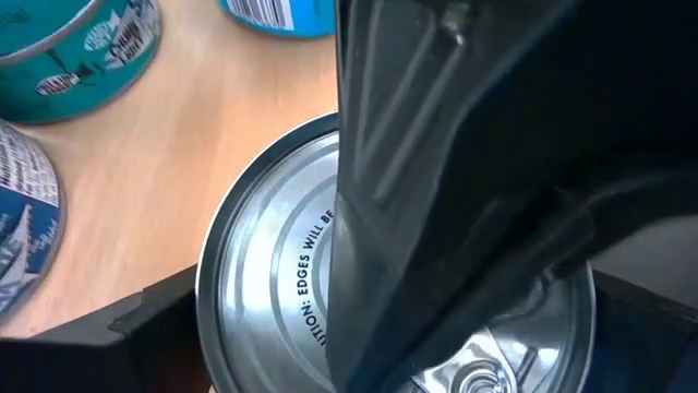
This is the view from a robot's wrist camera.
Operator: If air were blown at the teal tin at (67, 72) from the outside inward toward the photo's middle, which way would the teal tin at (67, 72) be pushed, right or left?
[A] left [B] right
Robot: B
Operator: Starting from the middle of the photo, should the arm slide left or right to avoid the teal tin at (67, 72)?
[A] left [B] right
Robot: B
